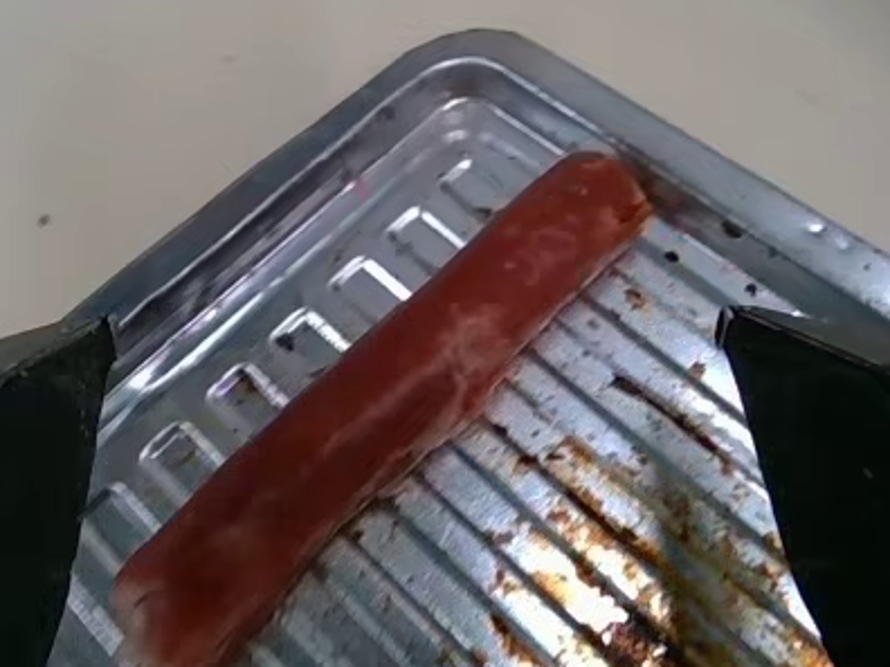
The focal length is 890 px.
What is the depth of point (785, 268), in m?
0.13
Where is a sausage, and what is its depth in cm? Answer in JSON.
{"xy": [219, 569], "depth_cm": 11.3}
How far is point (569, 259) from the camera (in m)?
0.13
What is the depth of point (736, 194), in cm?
13.4
